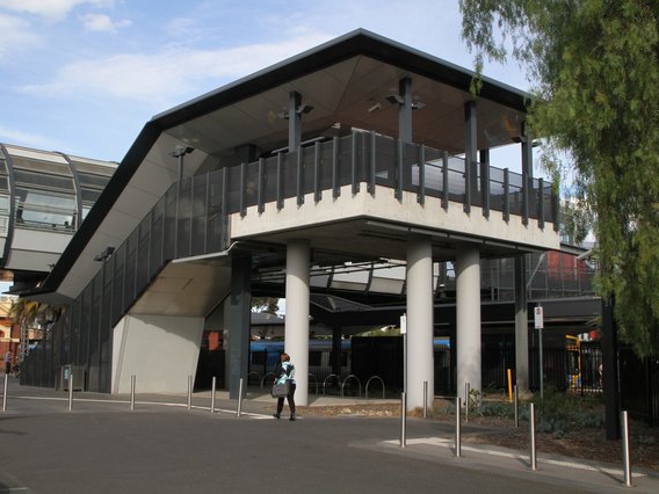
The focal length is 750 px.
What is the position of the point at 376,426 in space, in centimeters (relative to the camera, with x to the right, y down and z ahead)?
(101, 384, 1604)

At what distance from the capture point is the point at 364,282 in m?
35.9

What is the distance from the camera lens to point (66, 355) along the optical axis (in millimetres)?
29595

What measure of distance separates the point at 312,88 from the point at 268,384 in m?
19.4

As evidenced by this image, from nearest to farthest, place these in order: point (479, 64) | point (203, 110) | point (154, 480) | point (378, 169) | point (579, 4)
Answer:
point (154, 480)
point (579, 4)
point (479, 64)
point (378, 169)
point (203, 110)

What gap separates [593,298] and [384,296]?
44.0 feet

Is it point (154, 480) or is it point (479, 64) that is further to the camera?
point (479, 64)

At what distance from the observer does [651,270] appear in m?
9.46

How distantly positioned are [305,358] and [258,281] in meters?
12.1

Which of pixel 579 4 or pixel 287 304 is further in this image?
pixel 287 304

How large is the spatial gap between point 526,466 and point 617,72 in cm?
568

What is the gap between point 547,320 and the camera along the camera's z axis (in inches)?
1139

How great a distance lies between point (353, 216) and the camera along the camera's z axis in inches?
700

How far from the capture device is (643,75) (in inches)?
382

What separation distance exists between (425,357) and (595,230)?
32.5 ft

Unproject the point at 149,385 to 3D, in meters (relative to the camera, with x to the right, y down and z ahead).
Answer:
(-6.24, 4.79, 25.73)

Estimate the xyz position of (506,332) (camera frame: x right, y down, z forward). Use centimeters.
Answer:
(709, 342, 3014)

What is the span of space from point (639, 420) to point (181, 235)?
13708 mm

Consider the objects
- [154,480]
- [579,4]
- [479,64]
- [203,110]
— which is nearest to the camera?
[154,480]

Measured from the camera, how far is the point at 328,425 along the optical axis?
16.0m

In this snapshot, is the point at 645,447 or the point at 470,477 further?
the point at 645,447

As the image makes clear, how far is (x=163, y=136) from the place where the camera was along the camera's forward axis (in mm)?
24330

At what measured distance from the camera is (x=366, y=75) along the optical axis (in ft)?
66.4
